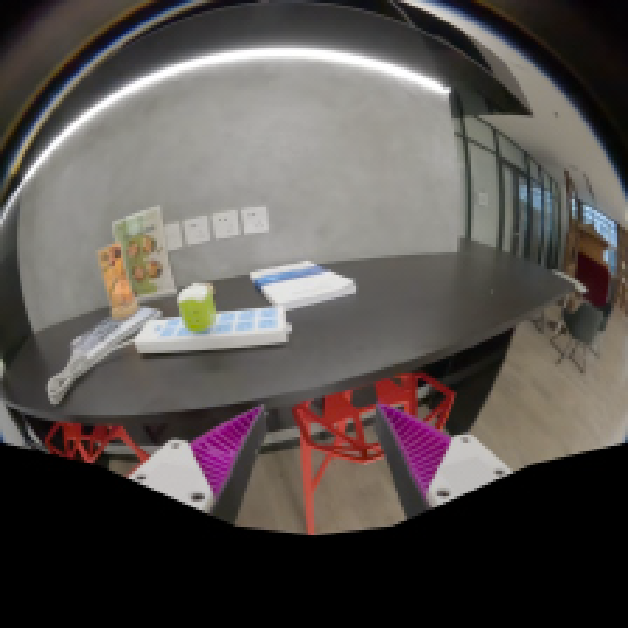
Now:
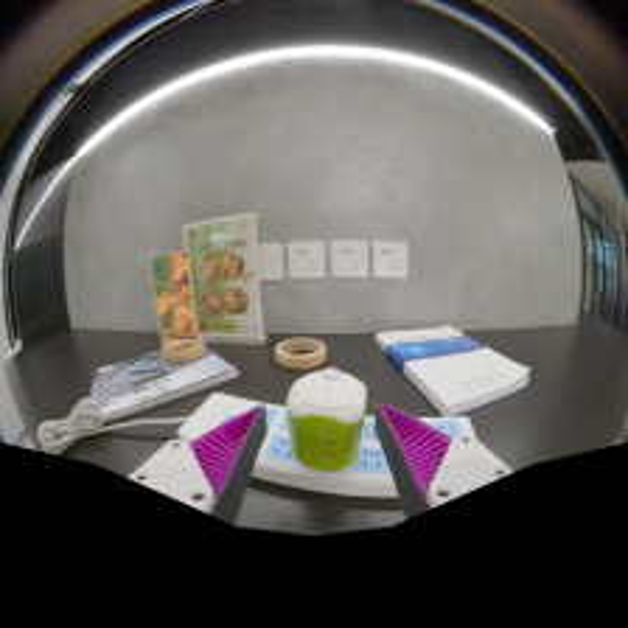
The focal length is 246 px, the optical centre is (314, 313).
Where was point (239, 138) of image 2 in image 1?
[145, 150]
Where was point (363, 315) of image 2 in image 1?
[241, 262]
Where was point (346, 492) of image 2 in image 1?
[213, 346]
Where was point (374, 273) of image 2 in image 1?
[244, 231]
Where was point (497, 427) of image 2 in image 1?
[315, 315]
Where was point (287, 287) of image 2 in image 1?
[186, 252]
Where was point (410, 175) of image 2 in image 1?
[268, 156]
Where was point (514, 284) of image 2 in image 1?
[368, 223]
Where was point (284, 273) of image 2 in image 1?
[183, 243]
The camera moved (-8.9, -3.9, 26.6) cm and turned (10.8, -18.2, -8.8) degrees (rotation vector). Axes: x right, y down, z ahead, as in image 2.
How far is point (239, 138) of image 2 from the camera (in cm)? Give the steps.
Same point in image 1: (145, 150)
Lens distortion: too large to triangulate
Depth by eye: about 51.7 cm
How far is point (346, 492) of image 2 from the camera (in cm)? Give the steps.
Same point in image 1: (213, 346)
Lens distortion: too large to triangulate
Depth by eye: about 17.9 cm
